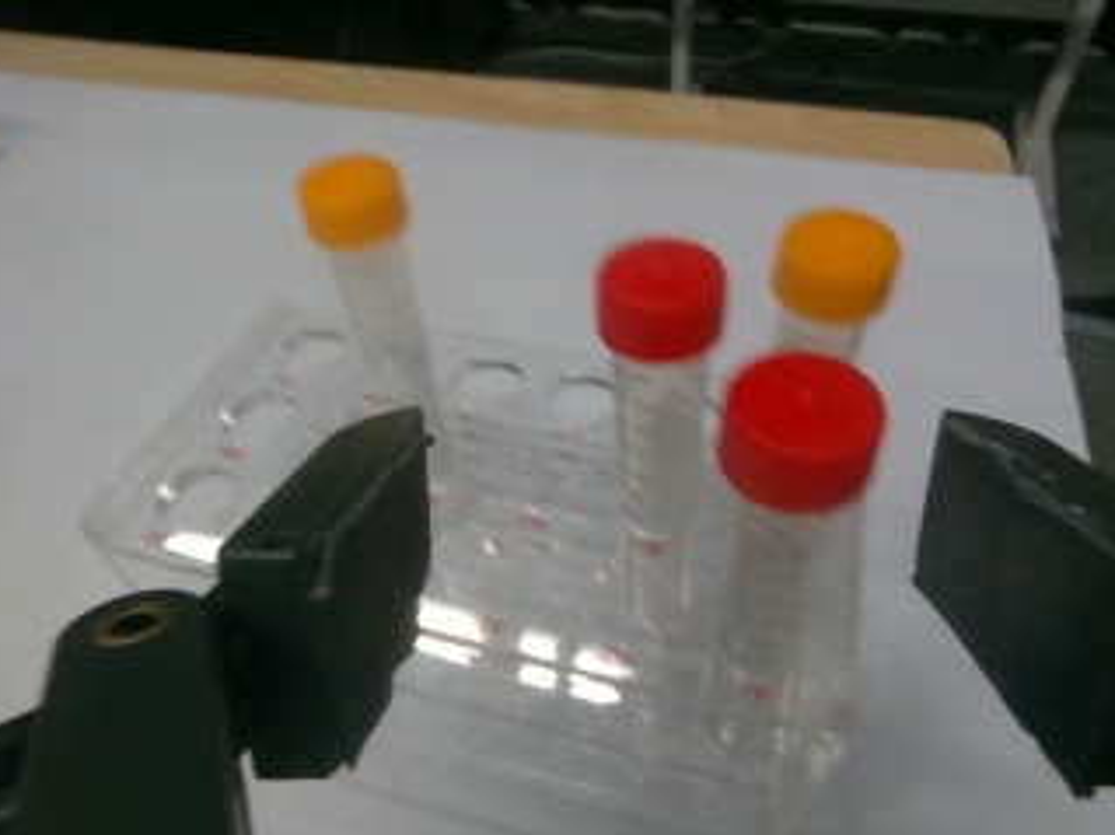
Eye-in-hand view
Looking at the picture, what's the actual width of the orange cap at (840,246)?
0.018 meters.
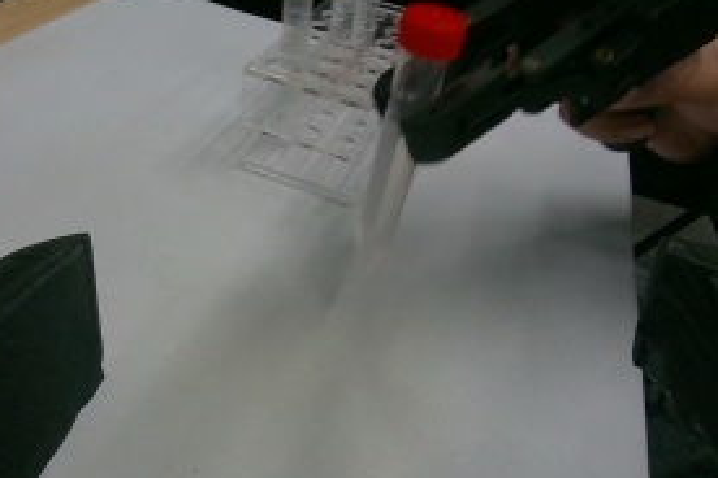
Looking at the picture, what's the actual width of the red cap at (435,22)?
0.020 meters.
